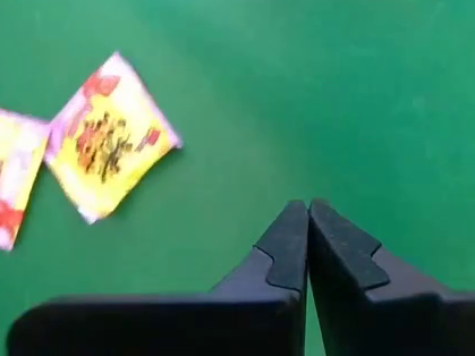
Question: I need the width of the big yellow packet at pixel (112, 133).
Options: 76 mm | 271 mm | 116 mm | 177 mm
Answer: 76 mm

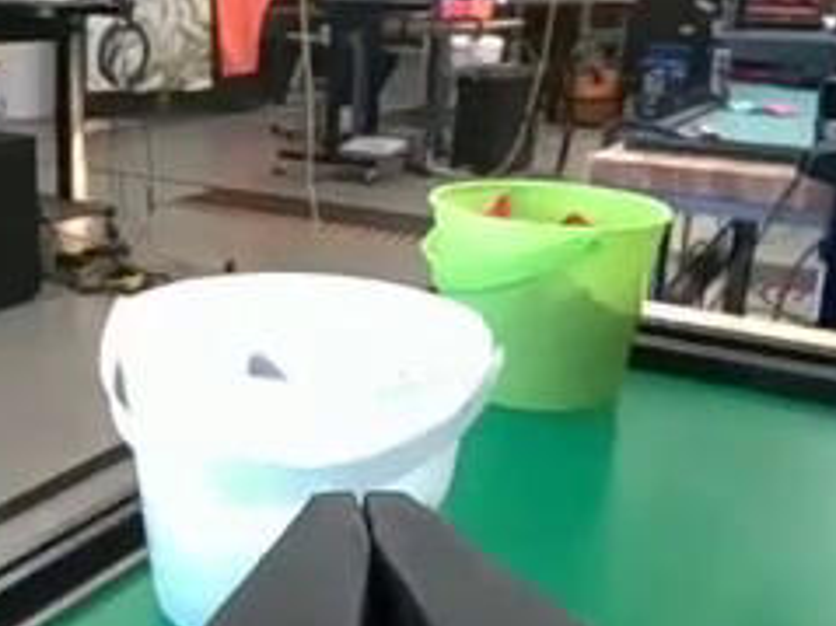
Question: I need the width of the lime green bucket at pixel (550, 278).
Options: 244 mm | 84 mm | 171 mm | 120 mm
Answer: 120 mm

